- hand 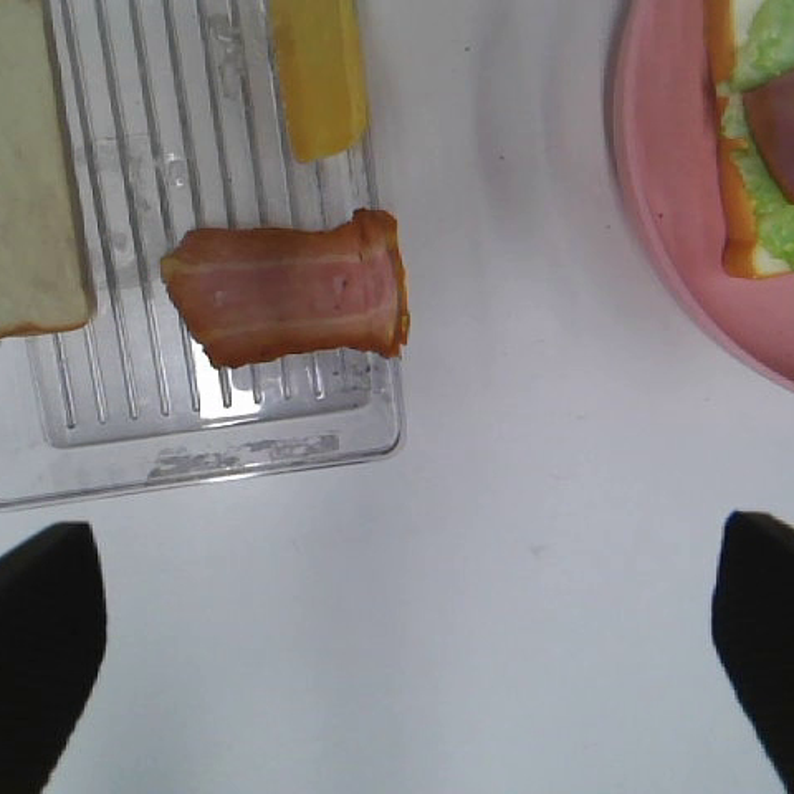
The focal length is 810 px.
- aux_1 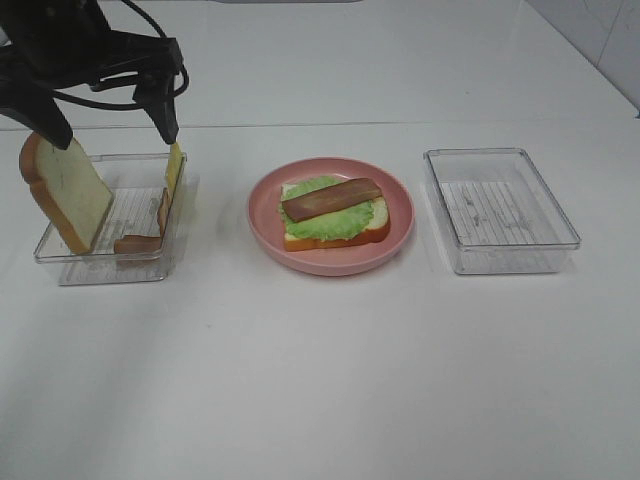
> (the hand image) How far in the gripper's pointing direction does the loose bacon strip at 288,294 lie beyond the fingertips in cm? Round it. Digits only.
18
